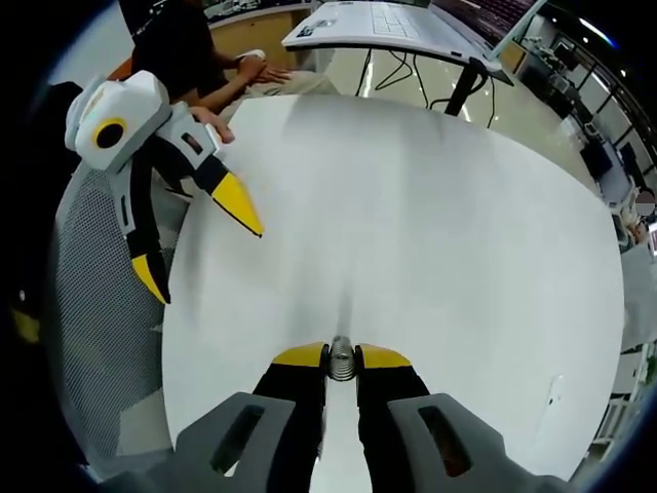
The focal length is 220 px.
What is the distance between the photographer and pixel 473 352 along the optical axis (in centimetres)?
19.1

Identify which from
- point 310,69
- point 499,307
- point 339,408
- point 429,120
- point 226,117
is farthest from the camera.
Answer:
point 310,69

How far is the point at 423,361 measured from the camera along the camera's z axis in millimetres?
191

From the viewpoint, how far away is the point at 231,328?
200mm

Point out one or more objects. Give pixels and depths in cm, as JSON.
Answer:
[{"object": "small coiled metal spring", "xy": [341, 361], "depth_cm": 10.1}]

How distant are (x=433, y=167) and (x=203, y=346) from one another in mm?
362

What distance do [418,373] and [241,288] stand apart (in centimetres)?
20.6

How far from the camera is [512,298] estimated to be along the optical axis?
8.18 inches

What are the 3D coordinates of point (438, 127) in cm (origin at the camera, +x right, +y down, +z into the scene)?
(16.6, -20.0, 28.5)

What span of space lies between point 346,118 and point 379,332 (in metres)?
0.293

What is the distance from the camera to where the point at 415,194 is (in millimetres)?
246

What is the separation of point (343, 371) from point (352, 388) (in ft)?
0.380

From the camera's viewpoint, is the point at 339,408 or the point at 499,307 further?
the point at 499,307

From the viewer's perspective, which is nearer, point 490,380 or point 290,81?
point 490,380

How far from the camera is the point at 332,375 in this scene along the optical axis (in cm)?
9.7

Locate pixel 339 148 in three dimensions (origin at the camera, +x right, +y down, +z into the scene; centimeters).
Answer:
(0.3, -13.5, 26.6)

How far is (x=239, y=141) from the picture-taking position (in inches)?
10.79

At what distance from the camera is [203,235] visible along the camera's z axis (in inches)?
9.08
